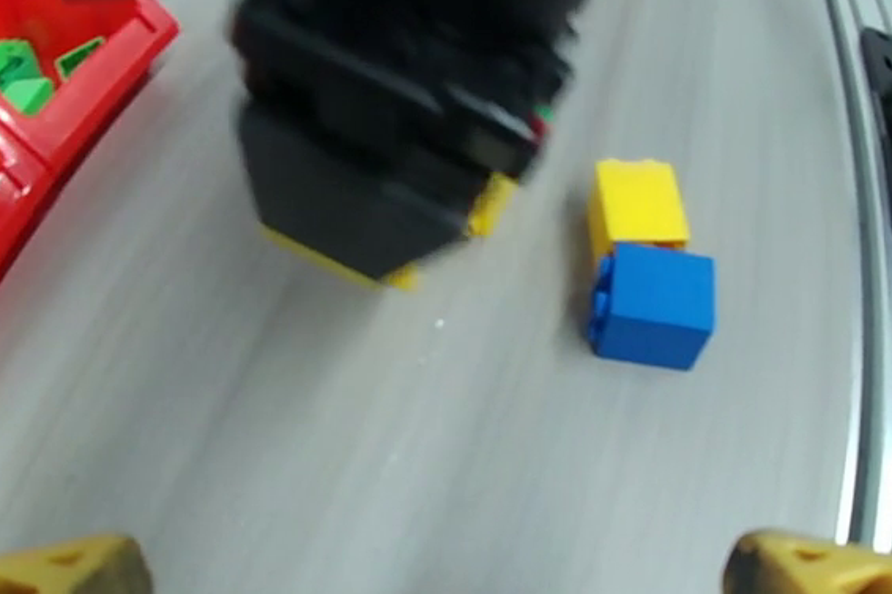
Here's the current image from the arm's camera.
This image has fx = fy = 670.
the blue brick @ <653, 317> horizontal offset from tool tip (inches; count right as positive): 3
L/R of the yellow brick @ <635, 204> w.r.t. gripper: right
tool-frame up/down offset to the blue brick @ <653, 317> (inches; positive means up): -1
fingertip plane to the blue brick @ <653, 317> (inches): 5
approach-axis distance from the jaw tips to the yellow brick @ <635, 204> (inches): 7
